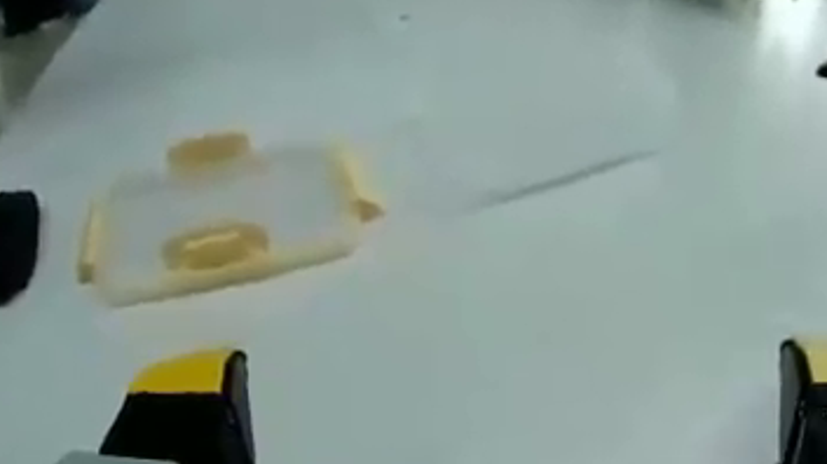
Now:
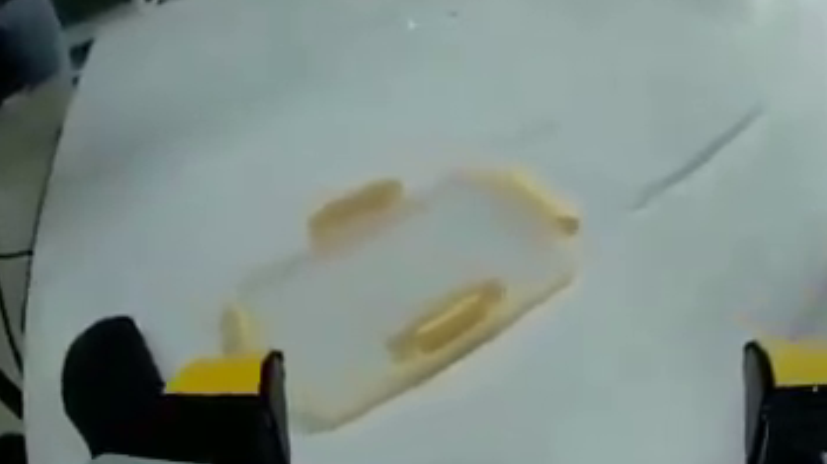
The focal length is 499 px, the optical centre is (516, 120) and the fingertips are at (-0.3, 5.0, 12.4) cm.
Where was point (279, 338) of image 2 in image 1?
[116, 234]
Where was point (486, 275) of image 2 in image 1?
[258, 222]
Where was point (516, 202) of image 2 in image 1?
[339, 179]
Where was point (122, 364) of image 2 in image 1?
[18, 231]
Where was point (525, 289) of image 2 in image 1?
[298, 248]
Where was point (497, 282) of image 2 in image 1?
[264, 230]
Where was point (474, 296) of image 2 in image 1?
[235, 233]
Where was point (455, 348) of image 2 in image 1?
[221, 275]
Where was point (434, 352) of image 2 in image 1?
[200, 271]
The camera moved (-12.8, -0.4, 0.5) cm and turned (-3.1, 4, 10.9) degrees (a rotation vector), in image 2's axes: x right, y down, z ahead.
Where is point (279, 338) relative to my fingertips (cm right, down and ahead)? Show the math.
In image 1: (116, 234)
Lens distortion: too large to triangulate
Estimated depth ~ 21.9 cm
Right of the camera ~ -12.2 cm
Down from the camera ~ 11.3 cm
Offset = (right, down, depth) - fingertips = (-12.2, 11.3, 21.9) - (-0.3, 5.0, 12.4) = (-11.9, 6.3, 9.5) cm
Between the fingers? no
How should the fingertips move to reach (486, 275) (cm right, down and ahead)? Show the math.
In image 1: (258, 222)
Lens distortion: too large to triangulate
Estimated depth ~ 25.6 cm
Right of the camera ~ -1.6 cm
Down from the camera ~ 8.2 cm
Offset = (right, down, depth) - fingertips = (-1.6, 8.2, 25.6) - (-0.3, 5.0, 12.4) = (-1.3, 3.2, 13.2) cm
Between the fingers? no
